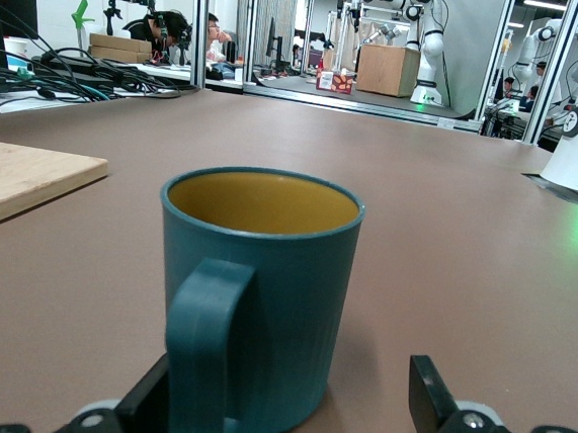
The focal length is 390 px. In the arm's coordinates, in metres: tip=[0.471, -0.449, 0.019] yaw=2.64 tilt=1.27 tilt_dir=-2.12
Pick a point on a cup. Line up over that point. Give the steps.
Cup: at (262, 296)
Going straight down, the gripper lands at: (290, 416)
Error right in the image ~ -0.016 m
Error up in the image ~ -0.018 m (as if seen from straight overhead; perspective puts the point's pixel above the landing spot)
Image right, in the arm's axes = (cos(yaw), sin(yaw)) = (cos(2.64), sin(2.64)) = (-0.877, 0.481)
Image up, in the arm's axes = (-sin(yaw), cos(yaw)) = (-0.481, -0.877)
Move = error right * image right + error up * image up = -0.016 * (-0.877, 0.481) + (-0.018) * (-0.481, -0.877) = (0.023, 0.008) m
Goal = tip + move = (0.471, -0.449) + (0.023, 0.008) = (0.494, -0.441) m
Length of the move = sqrt(0.023**2 + 0.008**2) = 0.024 m
Already lined up (within 0.02 m)? 0.024 >= 0.02, so no
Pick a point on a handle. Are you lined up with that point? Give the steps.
Handle: at (204, 346)
Going straight down, the gripper lands at: (290, 416)
Error right in the image ~ -0.029 m
Error up in the image ~ -0.043 m (as if seen from straight overhead; perspective puts the point's pixel above the landing spot)
Image right, in the arm's axes = (cos(yaw), sin(yaw)) = (cos(2.64), sin(2.64)) = (-0.877, 0.481)
Image up, in the arm's axes = (-sin(yaw), cos(yaw)) = (-0.481, -0.877)
Move = error right * image right + error up * image up = -0.029 * (-0.877, 0.481) + (-0.043) * (-0.481, -0.877) = (0.046, 0.024) m
Goal = tip + move = (0.471, -0.449) + (0.046, 0.024) = (0.517, -0.425) m
Length of the move = sqrt(0.046**2 + 0.024**2) = 0.052 m
Lined up (within 0.02 m)? 0.052 >= 0.02, so no
